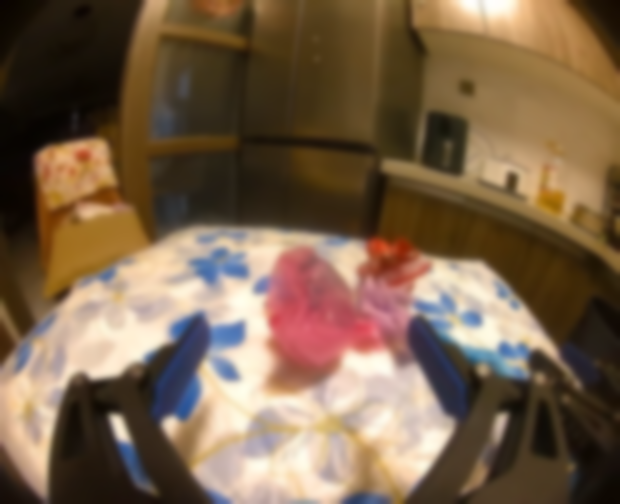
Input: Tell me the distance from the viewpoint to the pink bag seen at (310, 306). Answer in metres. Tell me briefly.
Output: About 0.156 meters from the camera.
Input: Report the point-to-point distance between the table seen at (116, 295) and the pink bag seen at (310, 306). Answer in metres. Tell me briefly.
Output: ~0.237 meters
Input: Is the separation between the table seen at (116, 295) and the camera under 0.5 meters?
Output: Yes.
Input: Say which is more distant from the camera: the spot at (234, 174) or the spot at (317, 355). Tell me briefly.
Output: The spot at (234, 174) is further away.
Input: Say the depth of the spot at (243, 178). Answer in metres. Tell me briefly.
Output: I'd say 1.170 meters.
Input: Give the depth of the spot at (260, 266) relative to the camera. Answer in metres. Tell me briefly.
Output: Roughly 0.335 meters.
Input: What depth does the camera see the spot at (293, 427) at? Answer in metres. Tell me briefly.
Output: 0.136 meters, roughly.
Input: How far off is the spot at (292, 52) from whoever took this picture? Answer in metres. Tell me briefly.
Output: Estimated at 0.751 meters.
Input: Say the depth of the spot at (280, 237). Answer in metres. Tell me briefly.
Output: The spot at (280, 237) sits about 0.454 meters away.
